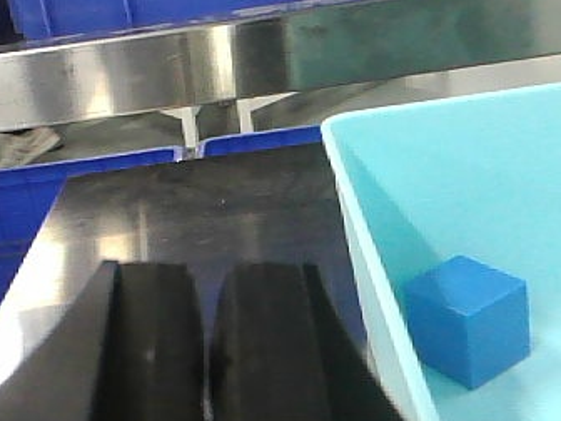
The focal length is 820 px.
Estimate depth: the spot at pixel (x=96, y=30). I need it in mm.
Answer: 645mm
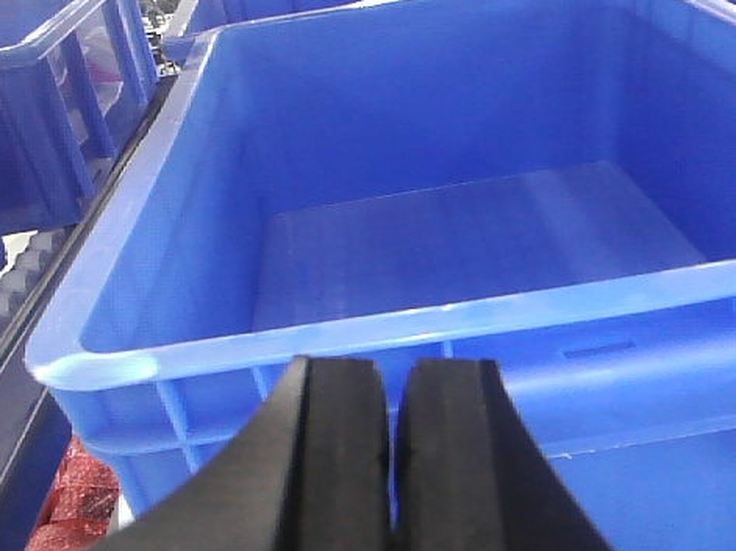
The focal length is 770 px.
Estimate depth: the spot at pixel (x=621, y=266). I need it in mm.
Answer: 488mm
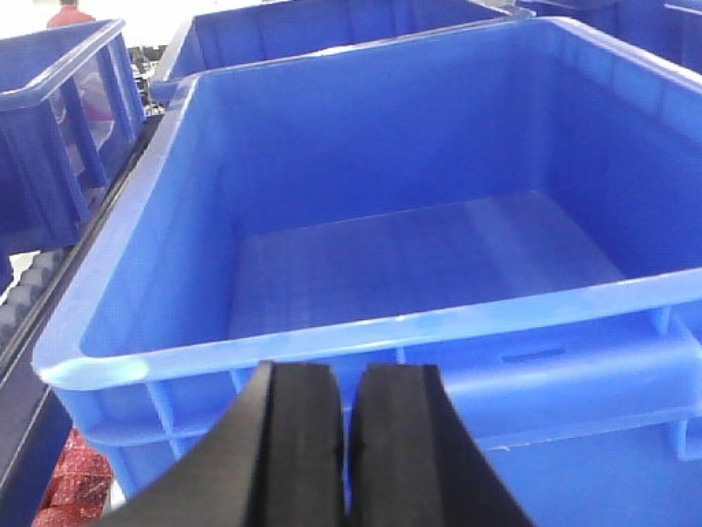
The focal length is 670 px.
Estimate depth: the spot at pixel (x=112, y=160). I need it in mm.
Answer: 756mm
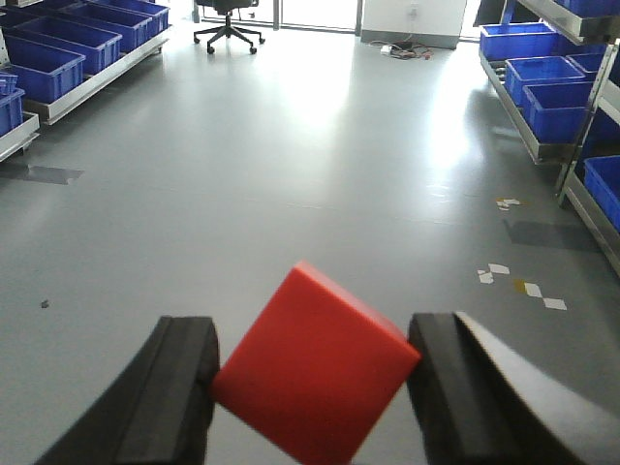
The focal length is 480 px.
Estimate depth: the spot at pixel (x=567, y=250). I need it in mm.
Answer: 1864mm
